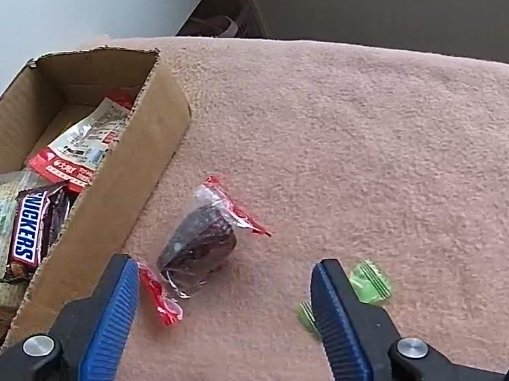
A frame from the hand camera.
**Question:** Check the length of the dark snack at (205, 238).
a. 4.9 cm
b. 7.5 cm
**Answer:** a.

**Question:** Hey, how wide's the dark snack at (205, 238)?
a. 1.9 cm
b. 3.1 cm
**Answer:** b.

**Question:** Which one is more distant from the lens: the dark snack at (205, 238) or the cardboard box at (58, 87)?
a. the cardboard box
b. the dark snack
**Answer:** a.

